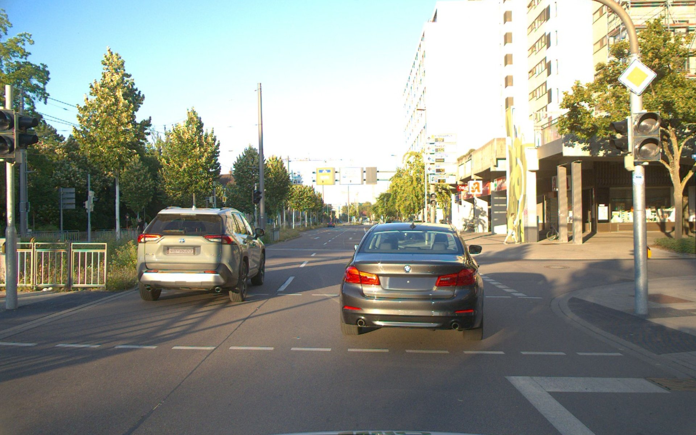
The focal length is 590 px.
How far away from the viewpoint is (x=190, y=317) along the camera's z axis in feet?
29.8

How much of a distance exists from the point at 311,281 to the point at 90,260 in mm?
5773

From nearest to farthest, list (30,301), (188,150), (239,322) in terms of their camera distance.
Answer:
(239,322) < (30,301) < (188,150)

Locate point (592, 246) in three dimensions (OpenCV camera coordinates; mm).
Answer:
(11414, 1464, 27924)

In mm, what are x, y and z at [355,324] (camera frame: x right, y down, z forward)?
(24, 1214, 6766)

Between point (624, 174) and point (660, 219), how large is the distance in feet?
13.0

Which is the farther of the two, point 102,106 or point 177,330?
point 102,106

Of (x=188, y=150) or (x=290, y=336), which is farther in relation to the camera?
(x=188, y=150)

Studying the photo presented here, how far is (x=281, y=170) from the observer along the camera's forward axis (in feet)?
181

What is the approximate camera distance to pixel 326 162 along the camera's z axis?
68517 mm

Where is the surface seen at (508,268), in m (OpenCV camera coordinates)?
(4.76, 1.58, 18.00)

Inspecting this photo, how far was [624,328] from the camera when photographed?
8311 mm

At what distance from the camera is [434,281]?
21.8 ft

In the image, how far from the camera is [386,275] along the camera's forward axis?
738cm

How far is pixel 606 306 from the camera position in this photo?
10194mm

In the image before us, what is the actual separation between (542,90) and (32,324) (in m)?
74.3

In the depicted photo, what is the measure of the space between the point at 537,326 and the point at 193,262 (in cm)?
552

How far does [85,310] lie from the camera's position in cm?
969

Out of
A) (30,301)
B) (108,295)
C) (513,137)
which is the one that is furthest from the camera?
(513,137)

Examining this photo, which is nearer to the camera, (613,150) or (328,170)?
(613,150)

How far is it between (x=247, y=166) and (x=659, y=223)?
3007 centimetres

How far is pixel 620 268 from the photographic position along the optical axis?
17420 mm

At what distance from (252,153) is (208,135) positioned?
1698cm
